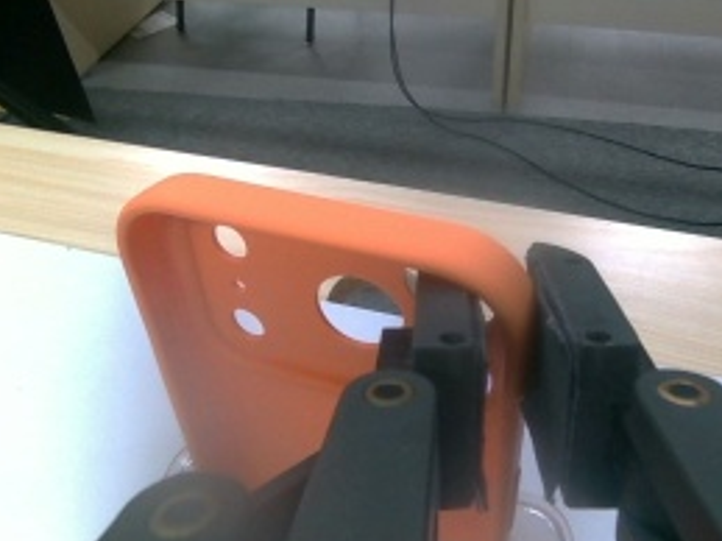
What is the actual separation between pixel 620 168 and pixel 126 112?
1286 mm

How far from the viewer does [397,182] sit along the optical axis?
140.9 centimetres

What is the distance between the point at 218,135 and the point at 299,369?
1568mm

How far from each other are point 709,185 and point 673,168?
9.1 centimetres

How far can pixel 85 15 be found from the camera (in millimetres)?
1784

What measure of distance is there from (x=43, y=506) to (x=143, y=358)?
0.06m

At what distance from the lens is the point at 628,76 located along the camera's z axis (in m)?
1.53

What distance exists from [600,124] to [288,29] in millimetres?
1009

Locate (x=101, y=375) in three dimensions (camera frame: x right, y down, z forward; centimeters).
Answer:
(-10.6, 4.3, 27.0)

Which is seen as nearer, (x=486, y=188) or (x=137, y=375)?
(x=137, y=375)

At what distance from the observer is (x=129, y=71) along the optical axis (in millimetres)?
1836

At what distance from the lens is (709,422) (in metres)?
0.06

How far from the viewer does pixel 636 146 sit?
139.0 centimetres

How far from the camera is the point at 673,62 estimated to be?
1542 mm

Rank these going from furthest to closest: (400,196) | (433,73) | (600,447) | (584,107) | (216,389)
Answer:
(433,73) → (584,107) → (400,196) → (216,389) → (600,447)

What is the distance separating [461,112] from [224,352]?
1.51 meters

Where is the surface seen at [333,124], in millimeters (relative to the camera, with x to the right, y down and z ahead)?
(-66, -378, 1578)

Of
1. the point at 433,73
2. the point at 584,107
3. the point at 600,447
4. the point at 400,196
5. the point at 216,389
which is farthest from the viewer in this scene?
the point at 433,73

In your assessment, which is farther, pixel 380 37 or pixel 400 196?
pixel 380 37

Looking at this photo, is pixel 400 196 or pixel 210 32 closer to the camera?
pixel 400 196

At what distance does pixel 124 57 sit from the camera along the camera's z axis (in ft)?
6.21

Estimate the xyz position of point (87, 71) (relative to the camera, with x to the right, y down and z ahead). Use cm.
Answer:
(-77.9, -57.9, 185.7)

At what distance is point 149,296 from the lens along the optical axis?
10.2cm
